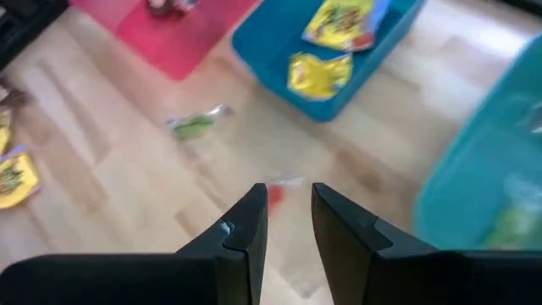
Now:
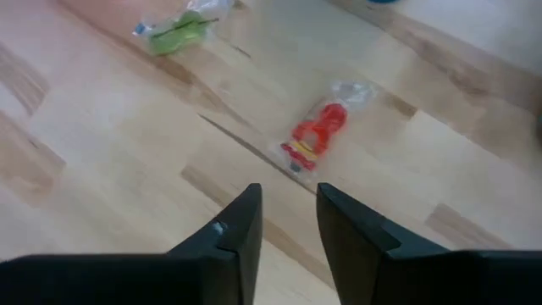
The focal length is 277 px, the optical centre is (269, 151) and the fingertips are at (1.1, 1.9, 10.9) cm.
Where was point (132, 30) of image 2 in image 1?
[166, 121]
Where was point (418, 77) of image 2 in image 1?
[336, 172]
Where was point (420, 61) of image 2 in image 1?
[338, 161]
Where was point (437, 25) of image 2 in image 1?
[353, 140]
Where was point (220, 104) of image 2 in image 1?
[208, 174]
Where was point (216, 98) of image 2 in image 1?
[207, 169]
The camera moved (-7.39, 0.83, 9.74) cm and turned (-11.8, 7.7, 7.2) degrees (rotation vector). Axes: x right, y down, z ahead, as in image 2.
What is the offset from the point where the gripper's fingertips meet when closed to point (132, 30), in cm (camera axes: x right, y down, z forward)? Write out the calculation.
Same point in image 1: (166, 121)
Lens distortion: small
With the camera's turn undone = (166, 121) rotated by (11.8, -7.7, -7.2) degrees = (108, 75)
Disparity in y = 75 - 30 = 45 px
Pixels from centre = 75 - 151 = -76 px
Depth = (focal length × move down - pixels from centre × move ahead) / disparity = (277 × 0.83 - (-76) × 9.74) / 45 = (229.91 - (-740.24)) / 45 = 970.15 / 45 = 21.6 cm
Right of the camera ≈ -10.8 cm
Down from the camera ≈ -9.6 cm
From the fingertips = (right, down, depth) - fingertips = (-10.8, -9.6, 21.6) - (1.1, 1.9, 10.9) = (-11.9, -11.5, 10.7) cm
Would the fingertips close on that exact spot? no
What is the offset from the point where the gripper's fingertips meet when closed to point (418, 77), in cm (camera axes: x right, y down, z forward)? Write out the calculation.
Same point in image 1: (336, 172)
Lens distortion: small
With the camera's turn undone = (336, 172) rotated by (11.8, -7.7, -7.2) degrees = (296, 109)
Disparity in x = 296 - 418 = -122 px
Pixels from centre = 296 - 269 = 27 px
Depth = (focal length × move right - pixels from centre × move ahead) / disparity = (277 × (-7.39) - 27 × 9.74) / (-122) = (-2047.03 - 262.98) / (-122) = -2310.01 / (-122) = 18.9 cm
Right of the camera = (x - centre x) × depth / focal length = (418 - 269) × 18.9 / 277 = 10.2 cm
Down from the camera = (y - centre y) × depth / focal length = (77 - 151) × 18.9 / 277 = -5.0 cm
From the fingertips = (right, down, depth) - fingertips = (10.2, -5.0, 18.9) - (1.1, 1.9, 10.9) = (9.1, -6.9, 8.0) cm
Would the fingertips close on that exact spot? no
